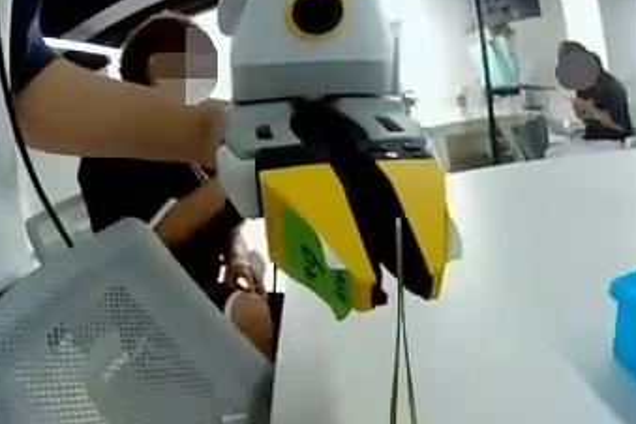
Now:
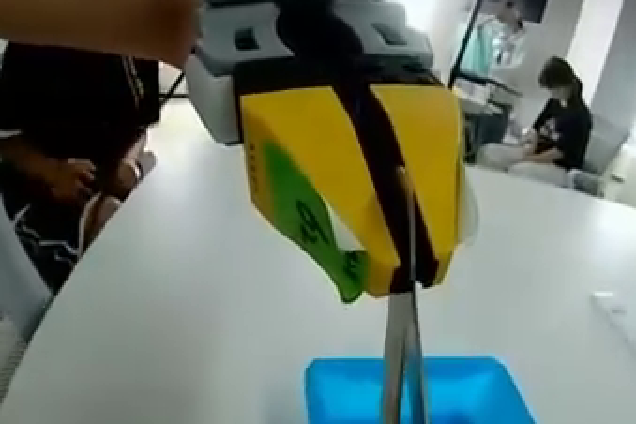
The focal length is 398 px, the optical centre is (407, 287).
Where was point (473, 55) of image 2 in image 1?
[498, 69]
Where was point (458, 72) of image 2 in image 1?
[492, 89]
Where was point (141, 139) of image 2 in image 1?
[243, 239]
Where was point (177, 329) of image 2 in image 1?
[438, 334]
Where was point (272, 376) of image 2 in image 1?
[553, 335]
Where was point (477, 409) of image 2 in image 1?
out of view
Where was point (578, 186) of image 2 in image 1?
out of view
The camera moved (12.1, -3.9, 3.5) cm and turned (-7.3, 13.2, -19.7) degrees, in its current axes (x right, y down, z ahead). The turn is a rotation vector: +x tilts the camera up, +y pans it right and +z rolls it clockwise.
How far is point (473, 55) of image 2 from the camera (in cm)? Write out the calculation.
Same point in image 1: (498, 69)
Lens distortion: too large to triangulate
Depth ≈ 167.3 cm
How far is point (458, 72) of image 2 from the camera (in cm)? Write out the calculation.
Same point in image 1: (492, 89)
Lens distortion: too large to triangulate
Depth ≈ 171.3 cm
